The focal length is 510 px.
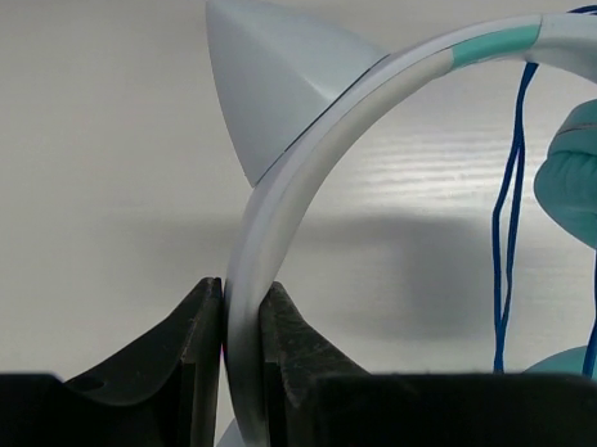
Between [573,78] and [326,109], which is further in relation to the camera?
[573,78]

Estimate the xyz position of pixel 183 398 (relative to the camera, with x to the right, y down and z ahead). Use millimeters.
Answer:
(-18, 27, 76)

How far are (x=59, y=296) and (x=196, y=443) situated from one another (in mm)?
263

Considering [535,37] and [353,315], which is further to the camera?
[353,315]

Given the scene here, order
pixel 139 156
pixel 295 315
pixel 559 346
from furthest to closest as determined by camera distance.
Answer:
pixel 139 156
pixel 559 346
pixel 295 315

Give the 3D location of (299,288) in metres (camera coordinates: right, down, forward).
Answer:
(0.000, 0.039, 0.304)

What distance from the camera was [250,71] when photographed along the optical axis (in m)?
0.128

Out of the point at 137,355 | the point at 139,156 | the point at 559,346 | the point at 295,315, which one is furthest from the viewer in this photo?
the point at 139,156

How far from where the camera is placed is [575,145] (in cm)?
14.1

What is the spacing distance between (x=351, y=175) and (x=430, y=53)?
0.618 ft

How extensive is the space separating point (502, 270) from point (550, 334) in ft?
0.145

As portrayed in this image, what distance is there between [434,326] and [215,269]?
134 millimetres

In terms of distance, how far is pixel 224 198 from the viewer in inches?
12.33

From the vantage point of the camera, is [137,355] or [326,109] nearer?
[137,355]

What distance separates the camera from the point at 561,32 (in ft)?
0.418

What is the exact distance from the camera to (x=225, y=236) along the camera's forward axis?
31.0 cm

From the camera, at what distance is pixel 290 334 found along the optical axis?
9.9 centimetres

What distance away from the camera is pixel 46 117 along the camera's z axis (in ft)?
1.071

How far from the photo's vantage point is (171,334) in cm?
9.8

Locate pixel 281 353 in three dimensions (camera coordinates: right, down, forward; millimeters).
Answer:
(-3, 23, 89)

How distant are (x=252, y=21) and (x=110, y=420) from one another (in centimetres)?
11.1

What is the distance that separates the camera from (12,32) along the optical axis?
335 millimetres

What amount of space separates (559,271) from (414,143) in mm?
110
